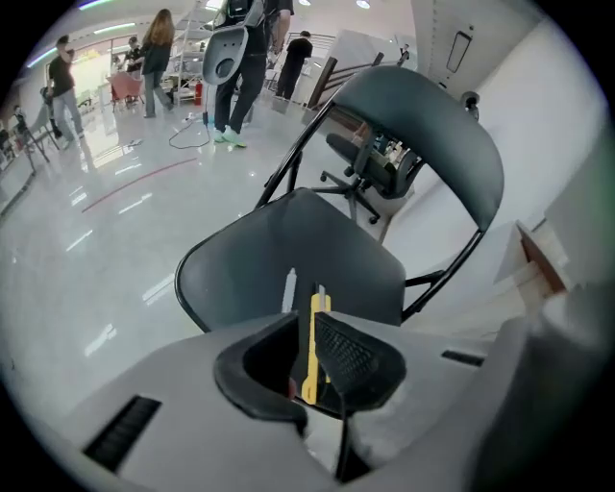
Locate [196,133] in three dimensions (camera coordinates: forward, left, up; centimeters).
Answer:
(107.0, 115.5, 115.6)

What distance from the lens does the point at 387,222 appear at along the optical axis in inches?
50.82

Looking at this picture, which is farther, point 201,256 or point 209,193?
point 209,193

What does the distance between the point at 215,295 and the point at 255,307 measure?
54mm

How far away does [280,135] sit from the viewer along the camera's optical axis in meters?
1.500

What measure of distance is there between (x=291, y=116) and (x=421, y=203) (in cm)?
262.6

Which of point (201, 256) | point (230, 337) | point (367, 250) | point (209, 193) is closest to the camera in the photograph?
point (230, 337)

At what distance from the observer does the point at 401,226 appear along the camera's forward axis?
0.913 metres

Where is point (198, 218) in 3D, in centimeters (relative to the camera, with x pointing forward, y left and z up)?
(66.6, 58.2, 13.3)

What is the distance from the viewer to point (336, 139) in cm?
71.1

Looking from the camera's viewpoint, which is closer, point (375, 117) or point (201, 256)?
point (201, 256)

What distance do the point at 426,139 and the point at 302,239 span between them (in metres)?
0.317

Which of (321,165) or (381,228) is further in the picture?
(321,165)

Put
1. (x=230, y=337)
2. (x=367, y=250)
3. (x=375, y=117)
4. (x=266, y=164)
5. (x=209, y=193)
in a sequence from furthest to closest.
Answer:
(x=266, y=164), (x=209, y=193), (x=367, y=250), (x=375, y=117), (x=230, y=337)

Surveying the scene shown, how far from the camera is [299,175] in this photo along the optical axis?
1.187 m

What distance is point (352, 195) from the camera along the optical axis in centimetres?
102.7

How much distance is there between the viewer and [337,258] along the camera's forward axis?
28.2cm

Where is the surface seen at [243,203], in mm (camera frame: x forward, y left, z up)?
(827, 387, 245)

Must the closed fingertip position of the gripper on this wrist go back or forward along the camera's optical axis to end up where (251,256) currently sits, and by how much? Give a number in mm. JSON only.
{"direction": "forward", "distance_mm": 102}

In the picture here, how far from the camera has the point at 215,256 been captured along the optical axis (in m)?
0.191

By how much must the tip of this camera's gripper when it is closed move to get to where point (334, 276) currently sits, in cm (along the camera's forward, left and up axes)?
(14.4, -4.2, -0.6)

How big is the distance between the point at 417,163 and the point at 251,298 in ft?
3.340

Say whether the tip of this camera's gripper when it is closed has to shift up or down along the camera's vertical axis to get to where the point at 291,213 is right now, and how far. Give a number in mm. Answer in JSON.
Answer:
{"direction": "up", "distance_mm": 116}

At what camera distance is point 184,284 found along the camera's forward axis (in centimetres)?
15.5

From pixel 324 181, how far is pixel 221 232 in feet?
4.051

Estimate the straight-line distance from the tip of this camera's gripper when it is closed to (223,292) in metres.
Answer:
0.132

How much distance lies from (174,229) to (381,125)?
3.000 feet
